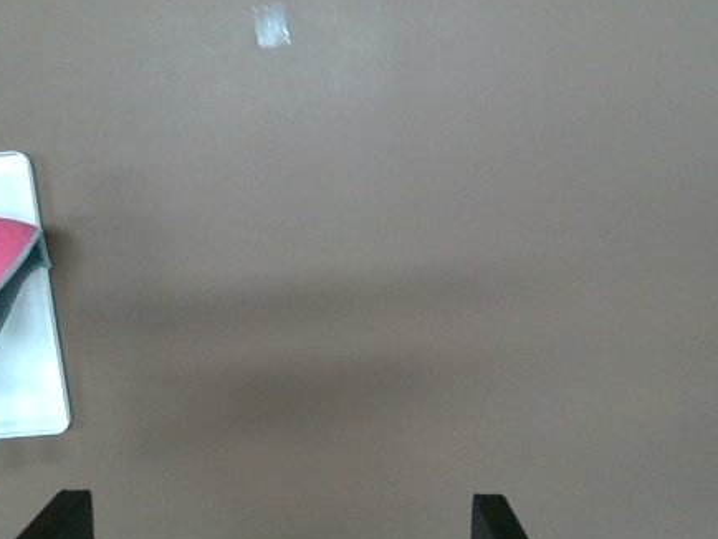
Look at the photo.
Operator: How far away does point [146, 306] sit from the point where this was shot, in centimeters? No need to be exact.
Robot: 53 cm, roughly.
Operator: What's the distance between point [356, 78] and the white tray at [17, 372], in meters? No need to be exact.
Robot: Roughly 0.38 m.
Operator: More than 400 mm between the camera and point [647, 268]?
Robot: yep
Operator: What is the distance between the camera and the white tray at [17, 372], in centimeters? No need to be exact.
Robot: The white tray at [17, 372] sits about 53 cm away.
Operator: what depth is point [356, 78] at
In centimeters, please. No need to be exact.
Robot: It's about 52 cm away.
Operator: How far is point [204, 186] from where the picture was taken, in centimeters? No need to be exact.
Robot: 52 cm from the camera.
